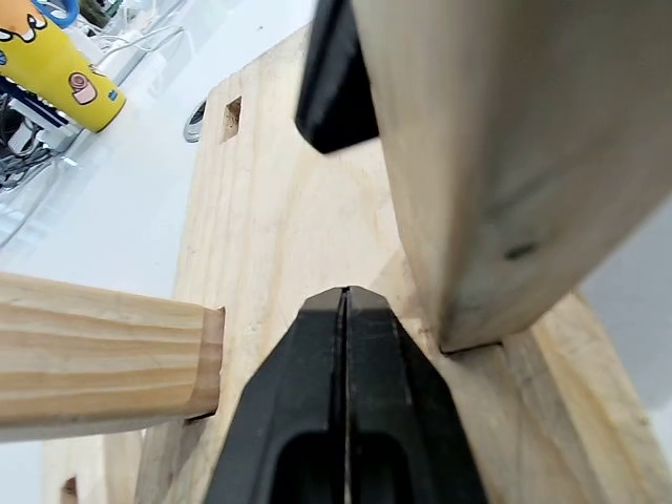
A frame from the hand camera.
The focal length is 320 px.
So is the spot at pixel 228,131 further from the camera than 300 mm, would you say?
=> No
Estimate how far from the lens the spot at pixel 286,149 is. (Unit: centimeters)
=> Estimated at 15.4 cm.
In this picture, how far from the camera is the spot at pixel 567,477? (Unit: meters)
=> The spot at pixel 567,477 sits about 0.062 m away.
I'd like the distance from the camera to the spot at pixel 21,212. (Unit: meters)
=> 0.433 m or so.
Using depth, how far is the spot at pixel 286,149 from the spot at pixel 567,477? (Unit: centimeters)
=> About 15.4 cm.
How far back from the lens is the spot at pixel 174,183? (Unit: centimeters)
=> It's 23.5 cm away.
